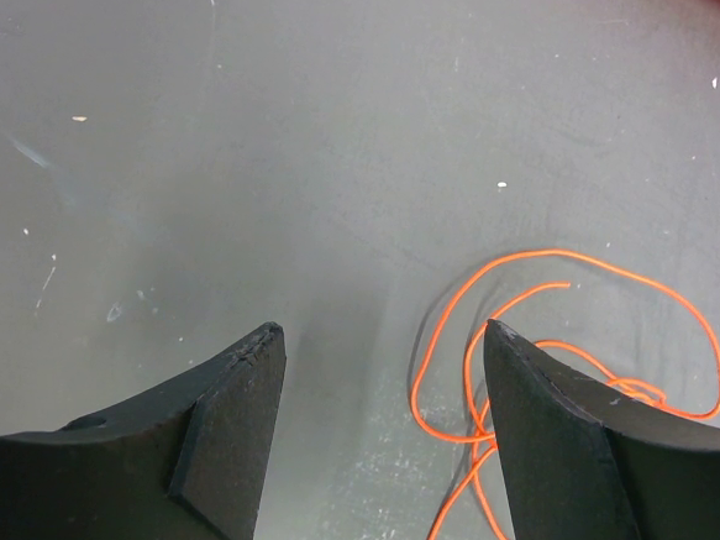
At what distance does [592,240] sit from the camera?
0.228 metres

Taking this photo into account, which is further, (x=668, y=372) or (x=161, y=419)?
(x=668, y=372)

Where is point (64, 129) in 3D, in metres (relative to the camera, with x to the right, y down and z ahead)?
(-0.105, -0.050, 0.174)

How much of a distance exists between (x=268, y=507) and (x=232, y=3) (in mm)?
196

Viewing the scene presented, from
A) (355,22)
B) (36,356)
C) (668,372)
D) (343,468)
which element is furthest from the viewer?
(668,372)

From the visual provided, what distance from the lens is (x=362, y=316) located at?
19.3 centimetres

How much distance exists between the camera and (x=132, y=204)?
0.176 m

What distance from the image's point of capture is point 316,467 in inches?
7.12

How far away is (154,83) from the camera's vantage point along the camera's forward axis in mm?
184

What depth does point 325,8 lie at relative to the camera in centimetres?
20.7

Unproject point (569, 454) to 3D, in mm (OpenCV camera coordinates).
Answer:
(34, 30, 77)

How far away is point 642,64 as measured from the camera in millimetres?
252

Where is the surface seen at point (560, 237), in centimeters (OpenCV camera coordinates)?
(9.4, -1.5, 22.3)

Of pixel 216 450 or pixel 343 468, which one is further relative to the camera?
pixel 343 468

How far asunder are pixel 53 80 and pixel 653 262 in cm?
27.3

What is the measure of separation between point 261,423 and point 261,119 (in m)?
0.122

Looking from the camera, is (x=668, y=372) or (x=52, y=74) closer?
(x=52, y=74)

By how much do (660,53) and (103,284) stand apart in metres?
0.296

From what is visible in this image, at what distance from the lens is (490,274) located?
8.30 inches

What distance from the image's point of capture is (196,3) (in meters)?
0.192

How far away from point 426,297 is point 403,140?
68mm

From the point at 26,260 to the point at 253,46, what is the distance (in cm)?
11.6

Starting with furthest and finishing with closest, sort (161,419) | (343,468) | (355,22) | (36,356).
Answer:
1. (355,22)
2. (343,468)
3. (36,356)
4. (161,419)
